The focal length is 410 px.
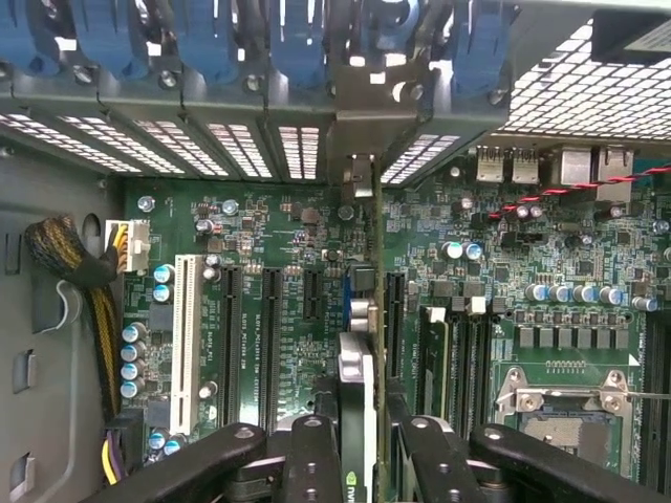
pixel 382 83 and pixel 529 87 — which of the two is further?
pixel 529 87

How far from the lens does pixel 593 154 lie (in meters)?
0.191

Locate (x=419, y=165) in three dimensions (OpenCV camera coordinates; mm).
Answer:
(33, -35, 159)

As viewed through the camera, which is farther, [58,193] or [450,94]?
[58,193]

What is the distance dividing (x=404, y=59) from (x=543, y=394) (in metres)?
0.191

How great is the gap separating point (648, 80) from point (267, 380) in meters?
0.194

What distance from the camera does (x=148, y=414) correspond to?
204 millimetres

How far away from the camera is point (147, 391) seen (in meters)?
0.205

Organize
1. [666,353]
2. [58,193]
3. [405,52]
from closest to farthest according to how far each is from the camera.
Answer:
[405,52] < [58,193] < [666,353]

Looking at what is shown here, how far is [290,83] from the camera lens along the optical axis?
0.099 metres

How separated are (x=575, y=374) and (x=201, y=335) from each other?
19.7 centimetres

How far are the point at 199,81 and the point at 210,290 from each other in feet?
0.412

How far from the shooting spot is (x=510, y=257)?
21.7 cm

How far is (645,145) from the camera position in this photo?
0.185 m

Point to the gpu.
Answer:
(356, 420)

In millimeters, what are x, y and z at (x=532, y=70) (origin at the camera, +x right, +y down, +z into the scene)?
(59, -56, 122)

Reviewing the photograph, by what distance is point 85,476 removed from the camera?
0.188 meters

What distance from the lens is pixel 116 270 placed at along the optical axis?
0.542 ft
